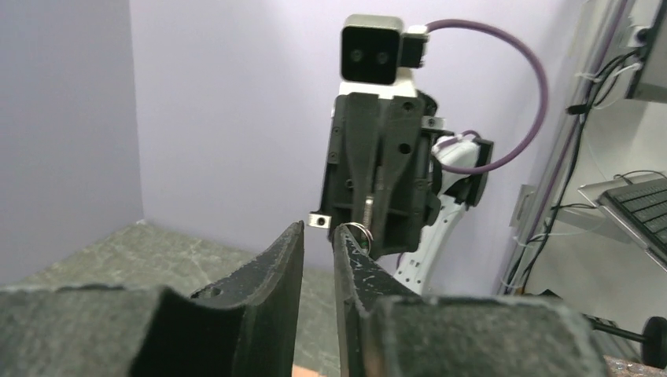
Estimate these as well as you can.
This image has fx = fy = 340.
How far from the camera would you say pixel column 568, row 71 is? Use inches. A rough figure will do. 26 inches from the camera.
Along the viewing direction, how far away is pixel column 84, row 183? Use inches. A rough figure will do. It's roughly 31 inches from the lens.
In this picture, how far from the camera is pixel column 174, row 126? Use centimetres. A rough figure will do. It's roughly 89 centimetres from the lens.
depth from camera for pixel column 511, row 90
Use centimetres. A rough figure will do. Its depth is about 70 centimetres.
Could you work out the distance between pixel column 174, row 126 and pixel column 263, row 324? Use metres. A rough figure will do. I'd say 0.94 metres.
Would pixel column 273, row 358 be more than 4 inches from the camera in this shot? No.
